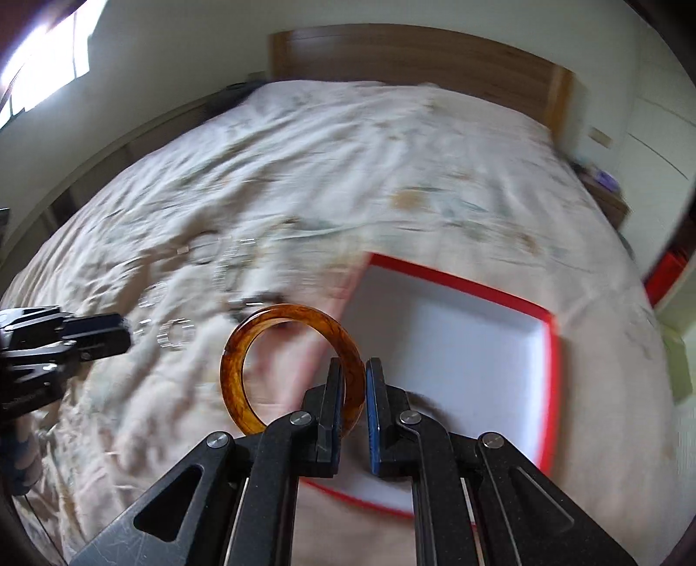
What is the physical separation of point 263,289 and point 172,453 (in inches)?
7.67

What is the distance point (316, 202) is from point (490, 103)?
1.107 m

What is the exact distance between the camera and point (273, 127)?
708 millimetres

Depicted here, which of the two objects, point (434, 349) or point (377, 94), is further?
point (377, 94)

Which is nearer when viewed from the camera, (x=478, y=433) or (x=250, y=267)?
(x=478, y=433)

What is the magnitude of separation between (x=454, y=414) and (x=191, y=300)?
1.004ft

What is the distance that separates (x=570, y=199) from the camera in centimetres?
50.1

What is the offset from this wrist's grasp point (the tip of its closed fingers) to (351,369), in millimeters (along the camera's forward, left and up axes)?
(-12, 3, 4)

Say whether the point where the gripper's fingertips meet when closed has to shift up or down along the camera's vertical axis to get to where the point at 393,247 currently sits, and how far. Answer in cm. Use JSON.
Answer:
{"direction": "up", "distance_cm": 9.6}

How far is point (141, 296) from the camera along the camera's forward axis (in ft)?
0.926

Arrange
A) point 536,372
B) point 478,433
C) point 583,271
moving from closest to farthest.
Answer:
point 478,433 < point 536,372 < point 583,271

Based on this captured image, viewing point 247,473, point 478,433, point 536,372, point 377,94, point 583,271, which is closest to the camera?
point 247,473

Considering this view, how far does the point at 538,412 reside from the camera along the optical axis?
7.43 inches

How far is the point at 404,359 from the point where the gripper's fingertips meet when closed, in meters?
0.116

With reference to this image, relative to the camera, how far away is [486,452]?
61mm

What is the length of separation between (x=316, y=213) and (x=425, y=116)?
29.24 inches

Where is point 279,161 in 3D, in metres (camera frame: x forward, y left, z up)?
(0.467, 0.147, 0.266)

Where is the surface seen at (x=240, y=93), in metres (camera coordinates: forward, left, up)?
(1.284, 0.761, 1.352)

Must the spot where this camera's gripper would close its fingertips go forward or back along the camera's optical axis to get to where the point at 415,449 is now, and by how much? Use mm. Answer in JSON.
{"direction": "back", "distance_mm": 61}

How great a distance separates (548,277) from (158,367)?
491 millimetres

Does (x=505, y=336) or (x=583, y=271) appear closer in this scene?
(x=505, y=336)

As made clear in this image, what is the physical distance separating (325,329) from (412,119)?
0.890 metres

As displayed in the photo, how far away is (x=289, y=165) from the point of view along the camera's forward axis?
47.1 cm

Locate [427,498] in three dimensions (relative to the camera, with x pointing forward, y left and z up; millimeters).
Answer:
(47, -17, -46)

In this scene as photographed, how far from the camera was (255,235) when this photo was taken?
34.7cm

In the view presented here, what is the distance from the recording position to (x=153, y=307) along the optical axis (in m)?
0.272

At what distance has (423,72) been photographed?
1091 millimetres
